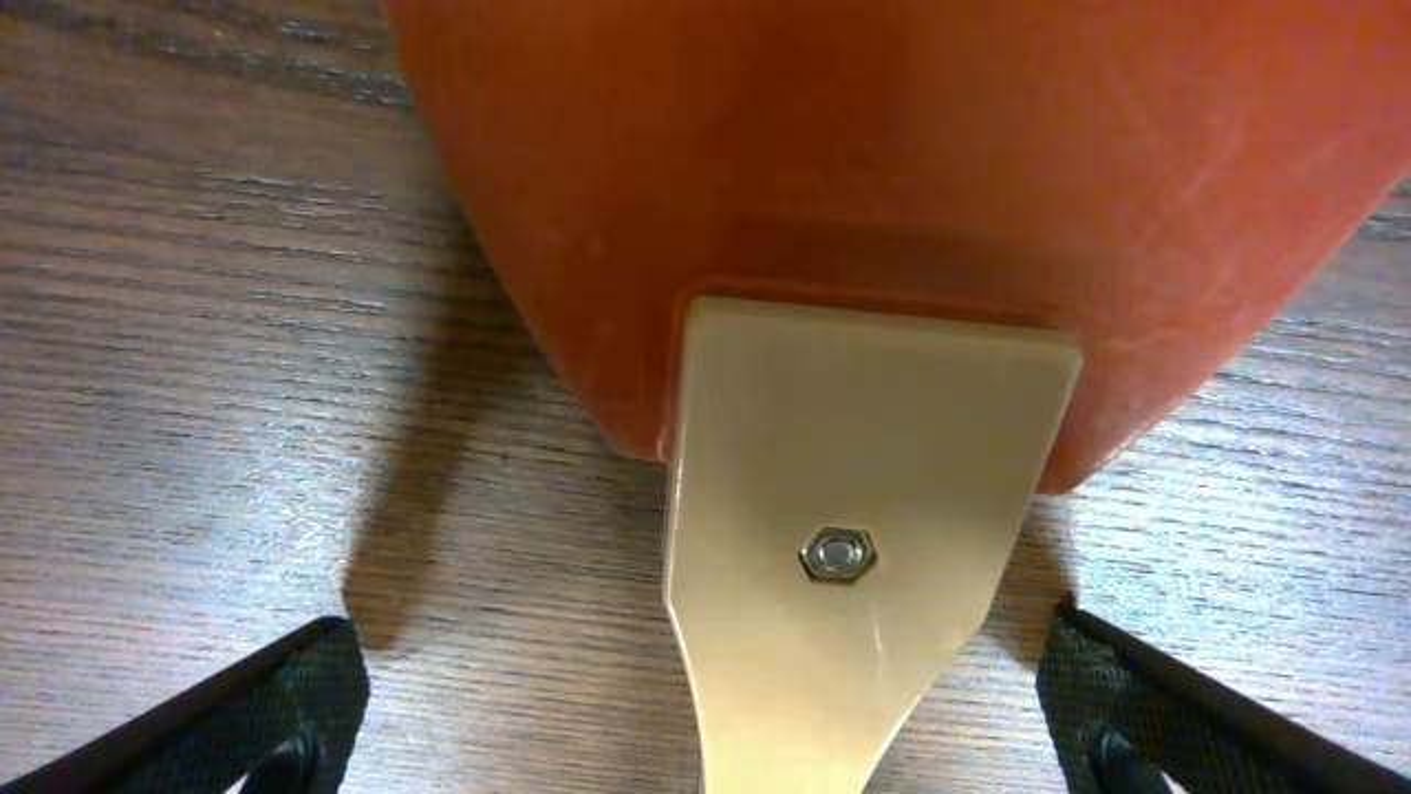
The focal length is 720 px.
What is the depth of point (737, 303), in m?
0.061
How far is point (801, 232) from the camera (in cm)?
6.1
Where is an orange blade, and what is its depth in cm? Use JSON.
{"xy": [882, 155], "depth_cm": 5.8}
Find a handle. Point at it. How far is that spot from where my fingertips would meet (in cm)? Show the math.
Where the fingertips would meet: pixel (700, 652), depth: about 9.5 cm
Handle: pixel (849, 576), depth: about 7.1 cm
Ahead = object depth - fingertip depth = 7.1 - 9.5 = -2.4 cm
Right of the fingertips: about 1.5 cm
Down from the fingertips: about -1.6 cm
Total distance = sqrt(ahead^2 + right^2 + down^2) = sqrt((-2.4)^2 + 1.5^2 + (-1.6)^2) = 3.3 cm
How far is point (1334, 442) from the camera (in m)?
0.083
